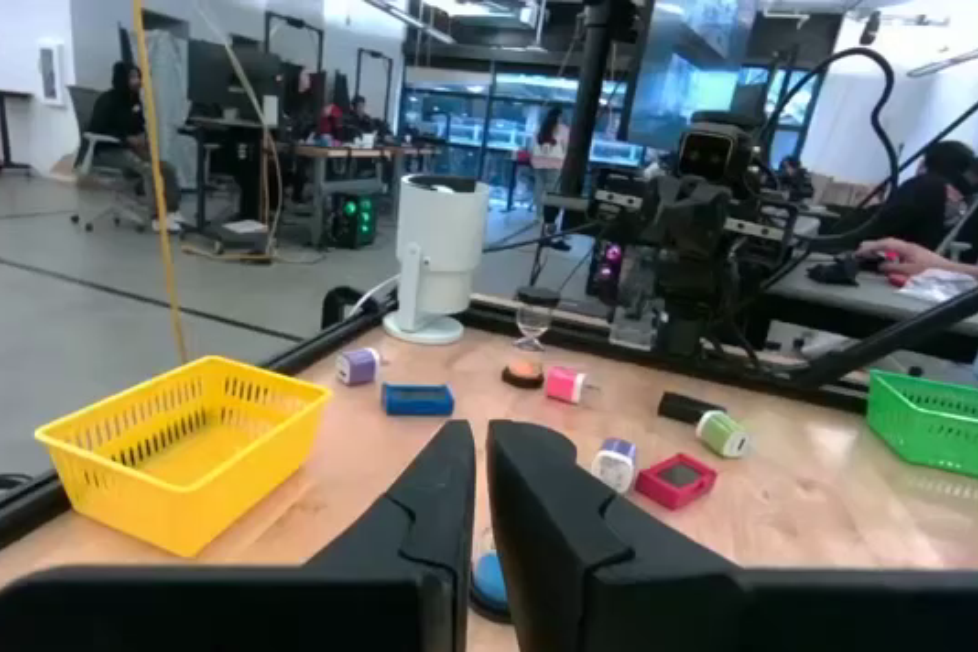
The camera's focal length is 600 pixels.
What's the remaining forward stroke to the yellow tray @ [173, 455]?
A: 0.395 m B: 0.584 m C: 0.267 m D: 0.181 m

C

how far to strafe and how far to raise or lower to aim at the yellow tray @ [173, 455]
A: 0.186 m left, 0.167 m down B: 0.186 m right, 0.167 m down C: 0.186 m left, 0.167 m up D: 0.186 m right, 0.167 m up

A

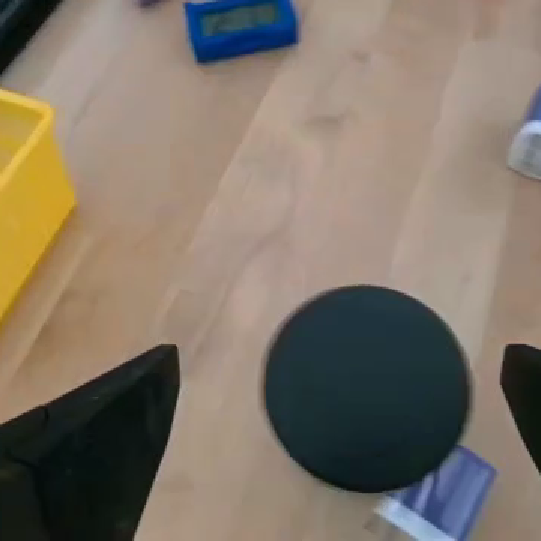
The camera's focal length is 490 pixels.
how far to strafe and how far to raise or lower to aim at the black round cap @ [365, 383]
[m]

0.005 m right, 0.002 m down

